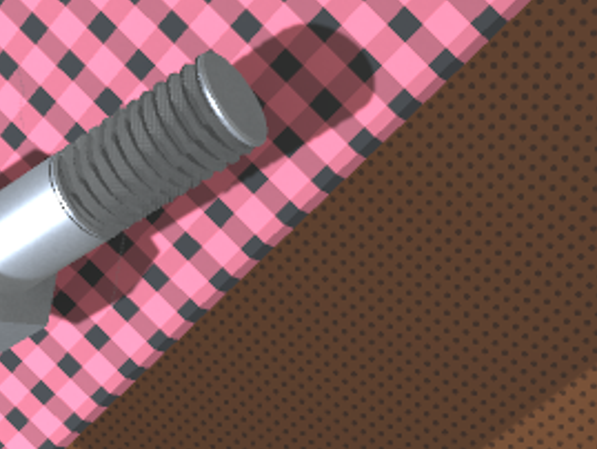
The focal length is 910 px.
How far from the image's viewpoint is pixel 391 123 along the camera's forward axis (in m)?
0.17

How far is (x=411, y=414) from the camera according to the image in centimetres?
109.4

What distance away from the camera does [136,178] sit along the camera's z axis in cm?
16.2

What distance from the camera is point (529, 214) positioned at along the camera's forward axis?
3.242 feet

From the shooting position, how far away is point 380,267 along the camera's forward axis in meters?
1.05

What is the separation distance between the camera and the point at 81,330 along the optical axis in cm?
20.1

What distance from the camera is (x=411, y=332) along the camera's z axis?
1062 mm

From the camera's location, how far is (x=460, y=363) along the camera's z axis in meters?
1.06

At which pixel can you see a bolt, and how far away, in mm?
[56, 212], 164 mm
